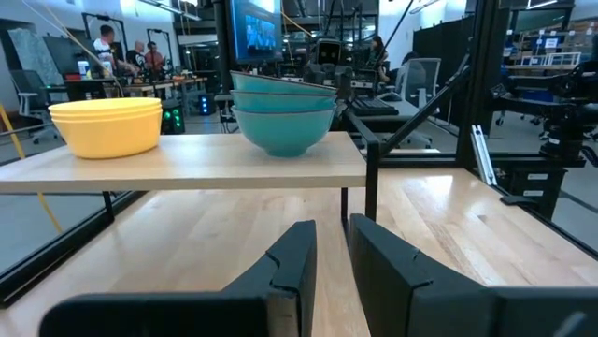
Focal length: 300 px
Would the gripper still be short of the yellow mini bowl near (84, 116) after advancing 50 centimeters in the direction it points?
no
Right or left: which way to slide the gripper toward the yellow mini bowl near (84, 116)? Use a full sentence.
To line up with the yellow mini bowl near (84, 116), the gripper must shift left.
